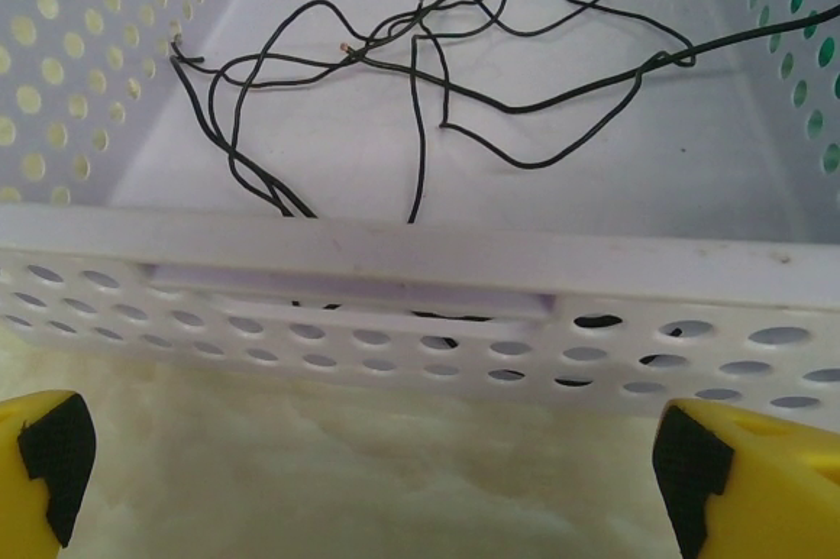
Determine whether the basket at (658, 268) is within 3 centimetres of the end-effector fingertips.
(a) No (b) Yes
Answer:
a
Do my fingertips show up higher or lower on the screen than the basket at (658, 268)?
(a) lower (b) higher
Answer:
a
